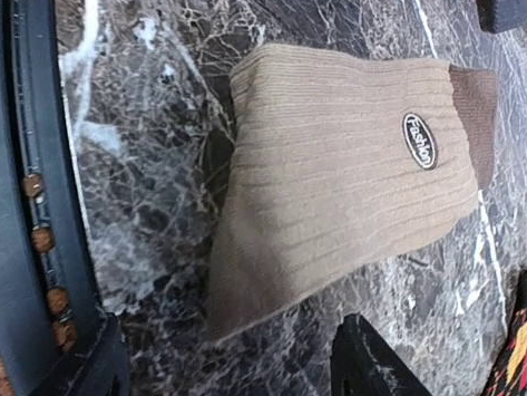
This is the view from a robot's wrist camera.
As seen from the camera, a string stretched from the tan-brown ribbed sock at x=357, y=167 to the gripper would run in which direction, right or left? -> left
To get the tan-brown ribbed sock at x=357, y=167 more centred, should the arm rotate the camera a bit left? -> no
